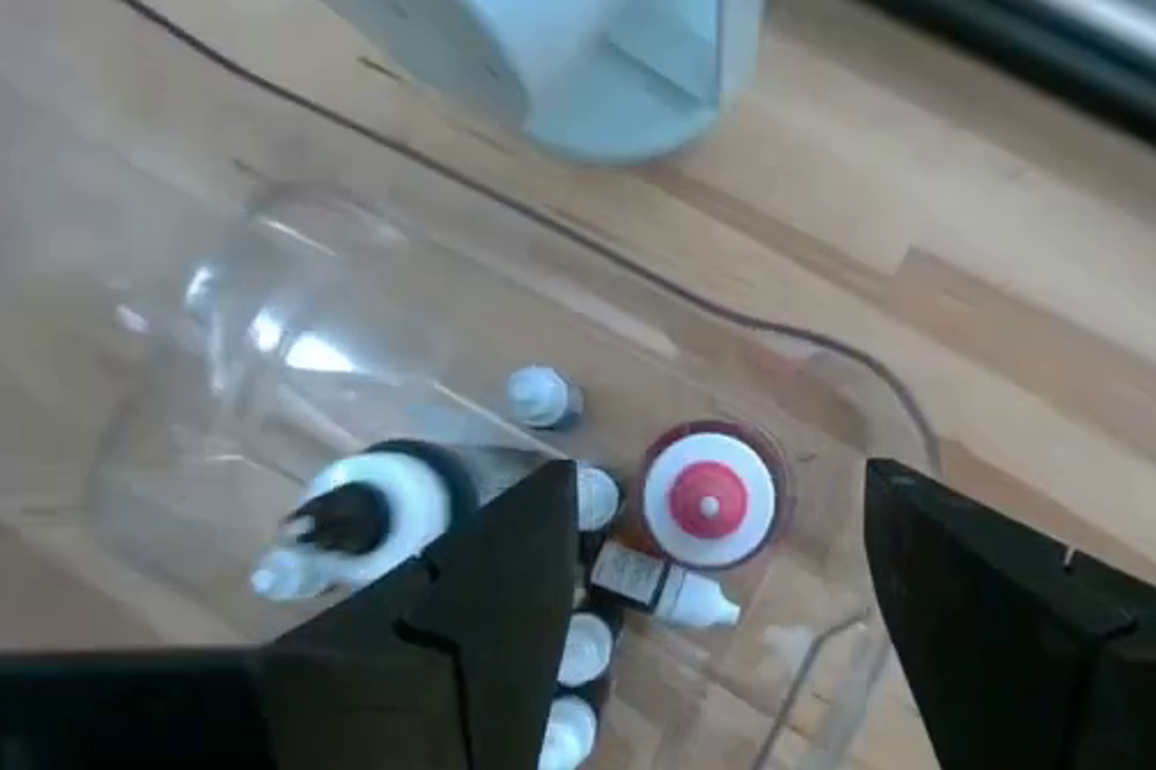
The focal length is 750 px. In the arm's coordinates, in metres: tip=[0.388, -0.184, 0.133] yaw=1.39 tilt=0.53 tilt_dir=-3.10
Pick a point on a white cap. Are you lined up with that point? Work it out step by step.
White cap: at (571, 727)
Where the gripper would land: (746, 485)
Gap right in the picture: about -0.050 m
Gap up in the picture: about -0.067 m
Picture right, in the arm's axes = (cos(yaw), sin(yaw)) = (cos(1.39), sin(1.39)) = (0.180, 0.984)
Picture up, in the arm's axes = (-sin(yaw), cos(yaw)) = (-0.984, 0.180)
Move = gap right * picture right + gap up * picture up = -0.050 * (0.180, 0.984) + (-0.067) * (-0.984, 0.180) = (0.057, -0.061) m
Target = tip + move = (0.388, -0.184) + (0.057, -0.061) = (0.445, -0.245) m
Distance to move = sqrt(0.057^2 + (-0.061)^2) = 0.083 m
Lined up (within 0.02 m)? 0.083 >= 0.02, so no
